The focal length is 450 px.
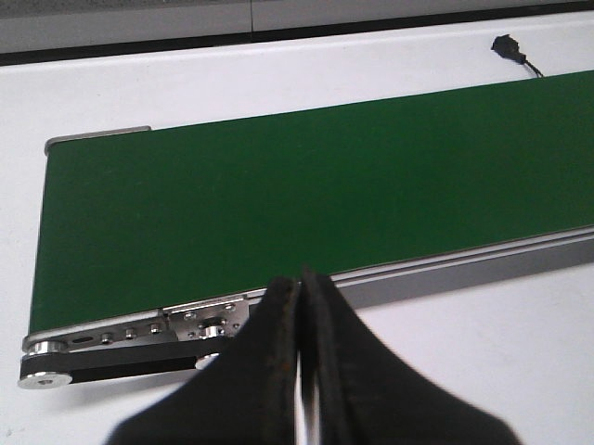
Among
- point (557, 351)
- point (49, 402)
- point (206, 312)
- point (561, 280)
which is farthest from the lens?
point (561, 280)

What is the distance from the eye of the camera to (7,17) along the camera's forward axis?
1.509 feet

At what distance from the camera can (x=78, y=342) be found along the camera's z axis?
0.274 meters

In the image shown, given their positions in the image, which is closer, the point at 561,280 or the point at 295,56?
the point at 561,280

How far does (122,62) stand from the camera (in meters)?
0.504

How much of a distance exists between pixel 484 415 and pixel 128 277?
26.4cm

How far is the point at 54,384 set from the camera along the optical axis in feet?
0.880

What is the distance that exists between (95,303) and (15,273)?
0.427ft

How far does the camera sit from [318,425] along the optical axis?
0.080m

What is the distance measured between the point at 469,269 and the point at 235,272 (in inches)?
6.83

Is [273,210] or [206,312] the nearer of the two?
[206,312]

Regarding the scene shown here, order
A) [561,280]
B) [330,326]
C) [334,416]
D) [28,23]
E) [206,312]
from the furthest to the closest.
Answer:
[28,23] > [561,280] > [206,312] > [330,326] > [334,416]

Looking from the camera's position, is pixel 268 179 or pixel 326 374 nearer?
pixel 326 374

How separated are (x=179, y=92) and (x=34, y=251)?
210 millimetres

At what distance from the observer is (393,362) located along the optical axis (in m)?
0.075

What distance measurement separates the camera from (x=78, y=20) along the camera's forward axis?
1.568 ft

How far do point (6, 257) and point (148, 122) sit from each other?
0.173m

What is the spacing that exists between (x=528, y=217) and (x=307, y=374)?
268 mm

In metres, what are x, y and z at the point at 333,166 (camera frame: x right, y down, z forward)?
(0.027, -0.027, 0.345)

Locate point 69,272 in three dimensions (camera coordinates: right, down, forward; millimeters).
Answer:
(-145, 44, 290)

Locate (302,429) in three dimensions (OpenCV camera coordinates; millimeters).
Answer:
(1, 78, 156)

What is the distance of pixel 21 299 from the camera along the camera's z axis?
350mm

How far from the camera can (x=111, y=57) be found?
507mm
